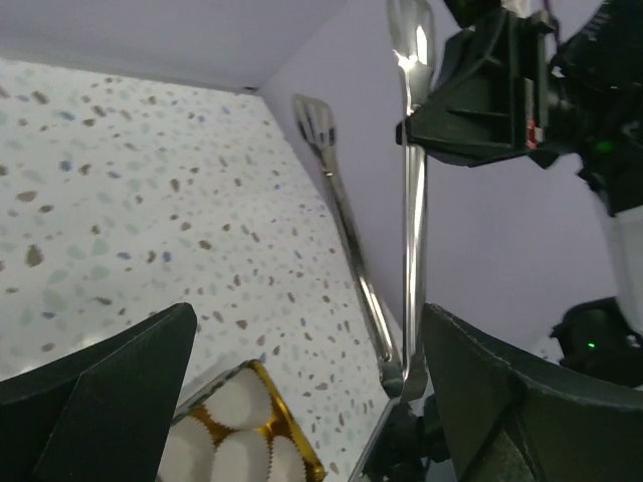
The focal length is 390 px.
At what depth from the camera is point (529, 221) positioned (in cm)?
77.2

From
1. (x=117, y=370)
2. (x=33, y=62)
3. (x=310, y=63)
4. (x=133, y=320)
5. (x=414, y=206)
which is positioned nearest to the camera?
(x=117, y=370)

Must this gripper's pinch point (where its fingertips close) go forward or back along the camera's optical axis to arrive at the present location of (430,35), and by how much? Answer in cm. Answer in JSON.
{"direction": "forward", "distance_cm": 10.7}

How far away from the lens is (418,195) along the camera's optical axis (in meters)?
0.243

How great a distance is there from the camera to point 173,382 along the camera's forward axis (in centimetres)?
12.6

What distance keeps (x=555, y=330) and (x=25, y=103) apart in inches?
28.38

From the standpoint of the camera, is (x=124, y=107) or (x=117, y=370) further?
(x=124, y=107)

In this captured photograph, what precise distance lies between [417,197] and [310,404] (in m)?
0.442

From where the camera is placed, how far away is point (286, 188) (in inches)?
32.65

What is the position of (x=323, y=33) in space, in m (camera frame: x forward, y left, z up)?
(0.865, 0.011, 0.468)

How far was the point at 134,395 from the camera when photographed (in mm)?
100

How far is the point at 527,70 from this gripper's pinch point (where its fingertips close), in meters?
0.243

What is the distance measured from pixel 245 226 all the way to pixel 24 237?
32.2 centimetres

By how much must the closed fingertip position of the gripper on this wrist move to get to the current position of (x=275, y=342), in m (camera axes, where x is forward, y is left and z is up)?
(0.441, 0.070, -0.124)

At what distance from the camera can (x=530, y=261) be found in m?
0.788

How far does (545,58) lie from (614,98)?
91 mm

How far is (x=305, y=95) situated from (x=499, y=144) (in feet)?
2.413

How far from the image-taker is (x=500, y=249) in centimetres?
81.1

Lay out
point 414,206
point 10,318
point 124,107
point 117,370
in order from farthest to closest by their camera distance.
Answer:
point 124,107, point 10,318, point 414,206, point 117,370

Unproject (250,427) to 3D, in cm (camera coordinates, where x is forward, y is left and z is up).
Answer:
(45.2, 9.0, -21.3)

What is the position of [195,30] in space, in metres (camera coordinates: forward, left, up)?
(0.638, 0.218, 0.351)

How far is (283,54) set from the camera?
2.861 ft

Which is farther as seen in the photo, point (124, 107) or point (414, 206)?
point (124, 107)

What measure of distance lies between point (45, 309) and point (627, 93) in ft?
1.785

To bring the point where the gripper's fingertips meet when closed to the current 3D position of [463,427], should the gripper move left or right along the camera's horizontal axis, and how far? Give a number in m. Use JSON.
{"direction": "right", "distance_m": 0.044}

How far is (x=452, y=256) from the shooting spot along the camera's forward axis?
859 millimetres
